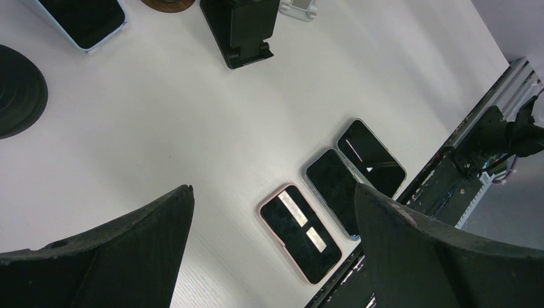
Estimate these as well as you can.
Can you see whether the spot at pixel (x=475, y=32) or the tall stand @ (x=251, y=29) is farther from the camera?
spot at pixel (x=475, y=32)
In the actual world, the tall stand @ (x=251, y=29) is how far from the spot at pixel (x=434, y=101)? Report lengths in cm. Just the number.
41.4
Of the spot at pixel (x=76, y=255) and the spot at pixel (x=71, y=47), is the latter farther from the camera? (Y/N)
Y
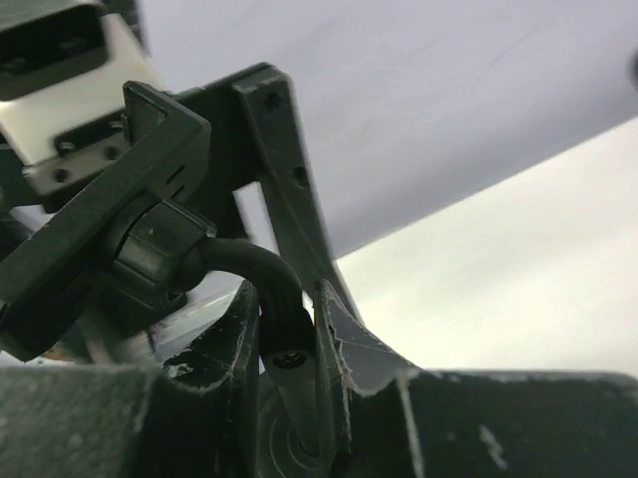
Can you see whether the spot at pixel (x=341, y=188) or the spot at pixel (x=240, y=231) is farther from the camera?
spot at pixel (x=341, y=188)
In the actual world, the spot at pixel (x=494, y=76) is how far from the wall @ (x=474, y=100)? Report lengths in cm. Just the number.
3.7
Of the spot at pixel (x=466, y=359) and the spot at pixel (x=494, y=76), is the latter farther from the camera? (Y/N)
Y
